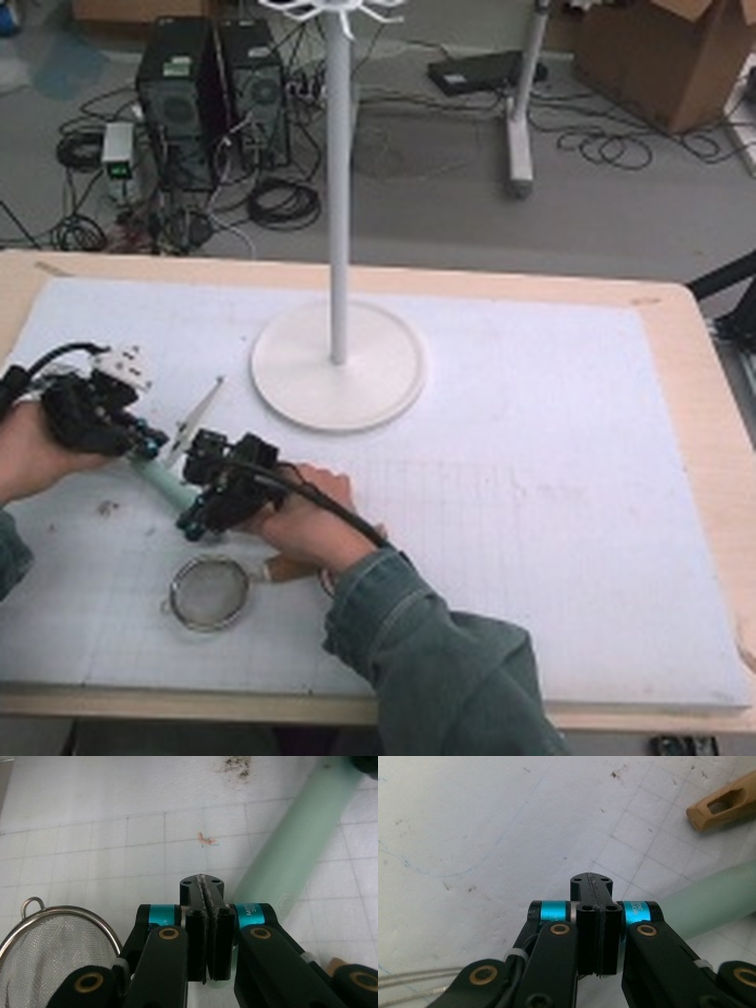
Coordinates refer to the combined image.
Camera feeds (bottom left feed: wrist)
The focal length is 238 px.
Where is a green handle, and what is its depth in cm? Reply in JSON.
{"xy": [293, 858], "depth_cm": 12.2}
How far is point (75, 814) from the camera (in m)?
0.158
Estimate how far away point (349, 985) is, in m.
0.052
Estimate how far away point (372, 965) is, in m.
0.103
